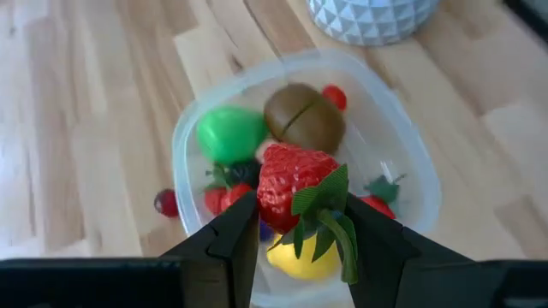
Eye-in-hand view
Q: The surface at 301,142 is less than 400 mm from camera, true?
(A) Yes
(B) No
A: A
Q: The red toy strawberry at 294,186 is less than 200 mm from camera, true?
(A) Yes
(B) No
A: A
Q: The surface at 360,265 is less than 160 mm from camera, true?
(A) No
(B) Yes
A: B
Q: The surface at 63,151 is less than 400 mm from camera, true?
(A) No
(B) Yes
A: B
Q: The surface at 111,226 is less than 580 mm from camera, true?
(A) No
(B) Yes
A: B
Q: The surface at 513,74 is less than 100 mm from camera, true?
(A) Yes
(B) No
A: B
